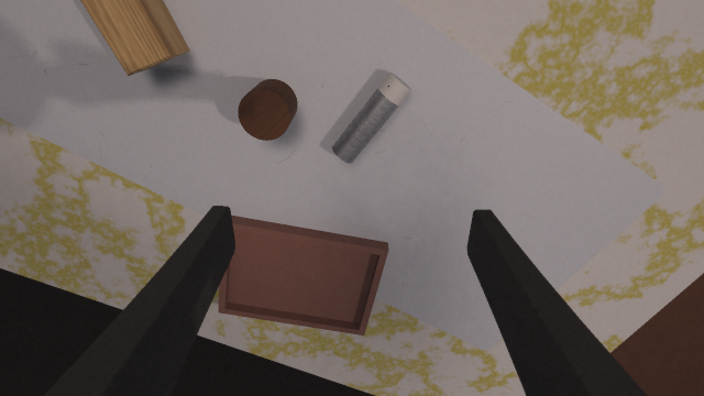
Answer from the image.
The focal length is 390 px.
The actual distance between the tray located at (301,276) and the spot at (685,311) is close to 173.0 centimetres.
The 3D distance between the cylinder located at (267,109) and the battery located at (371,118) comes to 6.6 centimetres.
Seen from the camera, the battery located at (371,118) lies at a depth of 25.6 centimetres.
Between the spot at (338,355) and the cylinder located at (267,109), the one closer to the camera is the cylinder located at (267,109).
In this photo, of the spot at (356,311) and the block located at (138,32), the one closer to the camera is the block located at (138,32).
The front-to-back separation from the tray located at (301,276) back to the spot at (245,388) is 30.0 centimetres.
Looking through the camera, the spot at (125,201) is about 31.3 centimetres away.
